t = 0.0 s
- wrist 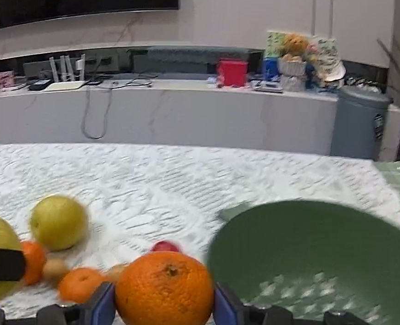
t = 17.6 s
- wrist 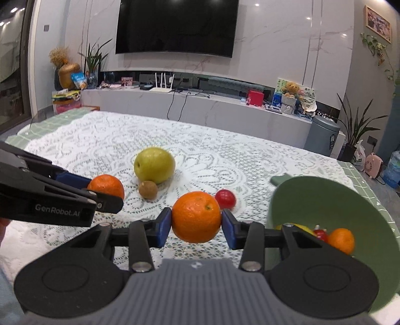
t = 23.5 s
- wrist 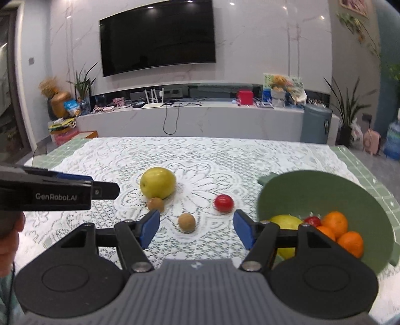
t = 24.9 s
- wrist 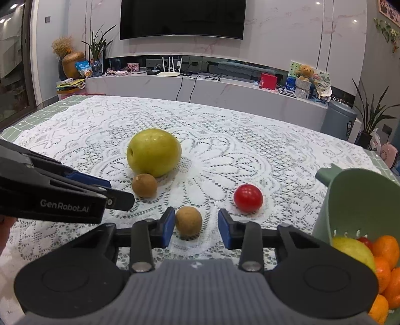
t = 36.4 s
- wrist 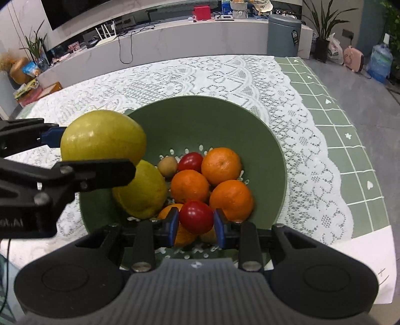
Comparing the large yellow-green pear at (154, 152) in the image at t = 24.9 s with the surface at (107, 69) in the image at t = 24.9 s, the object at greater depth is the surface at (107, 69) in the image at t = 24.9 s.
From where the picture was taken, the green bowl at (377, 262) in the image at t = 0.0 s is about 0.27 meters away.
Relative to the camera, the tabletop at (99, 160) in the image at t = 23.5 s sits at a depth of 0.51 meters.
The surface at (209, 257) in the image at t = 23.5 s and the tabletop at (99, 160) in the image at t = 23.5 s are 0.43 meters apart.
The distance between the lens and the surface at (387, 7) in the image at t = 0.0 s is 1.60 meters.
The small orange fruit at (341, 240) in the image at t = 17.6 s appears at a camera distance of 0.18 meters.
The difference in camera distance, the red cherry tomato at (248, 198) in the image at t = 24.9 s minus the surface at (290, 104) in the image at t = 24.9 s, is -1.09 meters.
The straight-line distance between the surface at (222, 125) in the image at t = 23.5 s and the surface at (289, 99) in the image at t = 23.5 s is 0.71 meters.
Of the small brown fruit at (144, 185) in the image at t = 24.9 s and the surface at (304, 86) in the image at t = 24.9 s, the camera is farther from the surface at (304, 86) in the image at t = 24.9 s.
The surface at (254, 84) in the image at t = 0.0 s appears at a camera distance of 1.71 meters.
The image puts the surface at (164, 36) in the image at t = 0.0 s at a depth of 1.74 meters.
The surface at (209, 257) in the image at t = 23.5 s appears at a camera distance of 0.23 meters.
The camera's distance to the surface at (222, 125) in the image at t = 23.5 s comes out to 1.58 meters.
